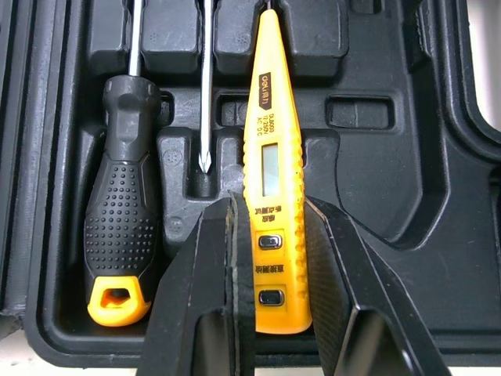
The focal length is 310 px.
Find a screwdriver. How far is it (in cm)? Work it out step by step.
Location: (274, 179)
Opposite edges: (244, 168), (302, 165)
Size in the image = √((302 − 244)² + (168 − 165)²) = 58 px
True size ≈ 1.8 cm
Distance = focal length × true size ÷ size in the image = 310 × 1.8 ÷ 58 = 9.6 cm
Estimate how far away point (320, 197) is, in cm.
10.8
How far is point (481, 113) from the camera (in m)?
0.105
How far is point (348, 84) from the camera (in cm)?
12.0
